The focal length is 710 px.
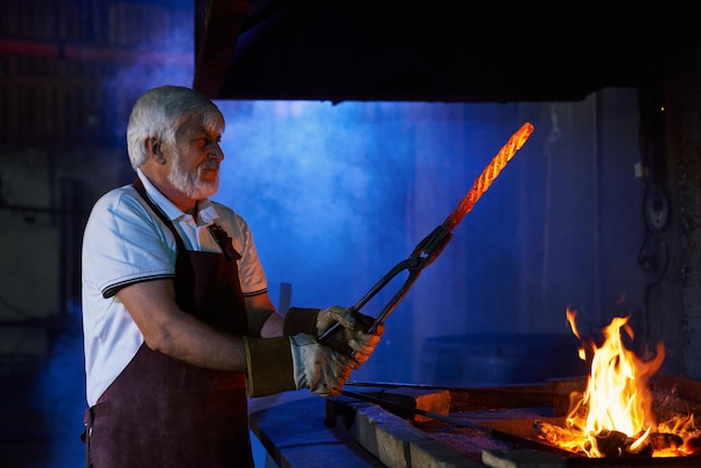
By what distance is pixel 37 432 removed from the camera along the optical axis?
30.6ft

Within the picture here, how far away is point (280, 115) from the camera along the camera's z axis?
1170 cm

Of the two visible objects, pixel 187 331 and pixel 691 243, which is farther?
pixel 691 243

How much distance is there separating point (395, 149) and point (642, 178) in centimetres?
658

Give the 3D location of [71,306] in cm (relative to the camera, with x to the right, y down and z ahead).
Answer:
(-457, 118, 1169)

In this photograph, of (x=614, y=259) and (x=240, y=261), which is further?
(x=614, y=259)

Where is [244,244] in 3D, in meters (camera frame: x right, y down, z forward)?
(-0.45, 0.05, 3.04)

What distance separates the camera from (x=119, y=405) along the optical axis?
8.17ft

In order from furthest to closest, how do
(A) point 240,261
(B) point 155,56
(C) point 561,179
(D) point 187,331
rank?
(B) point 155,56 → (C) point 561,179 → (A) point 240,261 → (D) point 187,331

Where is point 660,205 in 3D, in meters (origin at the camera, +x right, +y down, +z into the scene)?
(2.35, -0.22, 5.42)

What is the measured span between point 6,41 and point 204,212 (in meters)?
10.5

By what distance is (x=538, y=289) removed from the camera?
1000 centimetres

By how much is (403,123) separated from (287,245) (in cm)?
284

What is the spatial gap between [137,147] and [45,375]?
9.48 metres

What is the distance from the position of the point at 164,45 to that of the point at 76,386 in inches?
223

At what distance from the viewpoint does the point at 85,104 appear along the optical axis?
11703mm

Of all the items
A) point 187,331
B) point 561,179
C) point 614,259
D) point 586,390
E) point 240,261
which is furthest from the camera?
point 561,179

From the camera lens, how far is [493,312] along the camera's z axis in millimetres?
10992

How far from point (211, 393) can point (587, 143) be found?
6.66m

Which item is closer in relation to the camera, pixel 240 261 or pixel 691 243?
pixel 240 261

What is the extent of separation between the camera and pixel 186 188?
106 inches

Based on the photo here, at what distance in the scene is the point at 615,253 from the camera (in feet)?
22.9

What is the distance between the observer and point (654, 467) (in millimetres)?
2502
